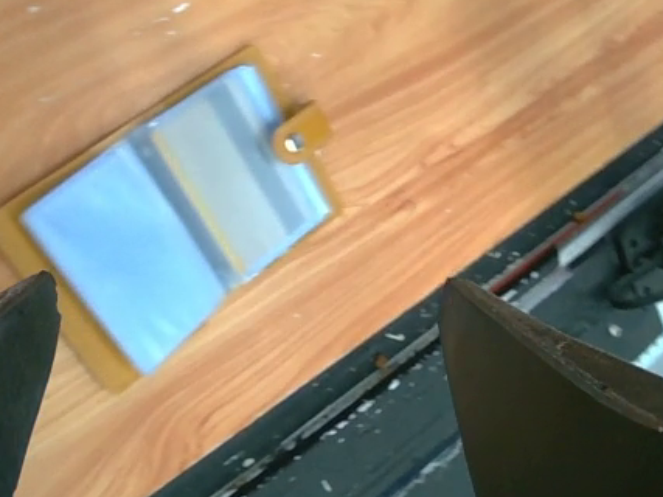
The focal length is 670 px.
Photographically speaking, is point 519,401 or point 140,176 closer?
point 519,401

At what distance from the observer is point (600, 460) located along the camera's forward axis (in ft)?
0.29

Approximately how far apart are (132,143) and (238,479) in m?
0.19

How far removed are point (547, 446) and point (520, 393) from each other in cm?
1.1

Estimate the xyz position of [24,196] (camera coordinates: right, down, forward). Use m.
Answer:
(-0.138, -0.023, 0.287)

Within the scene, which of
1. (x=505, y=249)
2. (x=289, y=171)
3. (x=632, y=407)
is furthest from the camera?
(x=505, y=249)

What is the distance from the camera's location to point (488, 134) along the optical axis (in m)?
0.43

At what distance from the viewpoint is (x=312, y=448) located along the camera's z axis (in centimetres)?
39.3

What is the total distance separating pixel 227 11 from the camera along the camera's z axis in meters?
0.33

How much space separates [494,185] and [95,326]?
10.43 inches

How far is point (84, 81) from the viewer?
0.971 feet

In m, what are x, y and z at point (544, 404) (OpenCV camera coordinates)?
(0.031, 0.023, 0.103)

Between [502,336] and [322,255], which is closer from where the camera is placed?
[502,336]

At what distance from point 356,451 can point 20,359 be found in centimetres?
31.4

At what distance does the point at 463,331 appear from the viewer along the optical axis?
13.9 cm

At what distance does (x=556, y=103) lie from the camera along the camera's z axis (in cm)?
46.2

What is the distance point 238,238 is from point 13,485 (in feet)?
0.73

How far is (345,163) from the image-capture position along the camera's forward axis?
1.241 feet

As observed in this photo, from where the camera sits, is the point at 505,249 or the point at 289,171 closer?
the point at 289,171

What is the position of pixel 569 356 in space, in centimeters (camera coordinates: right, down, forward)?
(3.5, 1.6, 10.6)

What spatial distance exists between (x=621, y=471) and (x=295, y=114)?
0.901 feet

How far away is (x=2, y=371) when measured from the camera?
11.1cm

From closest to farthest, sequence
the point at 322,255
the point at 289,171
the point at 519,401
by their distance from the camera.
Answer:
the point at 519,401
the point at 289,171
the point at 322,255
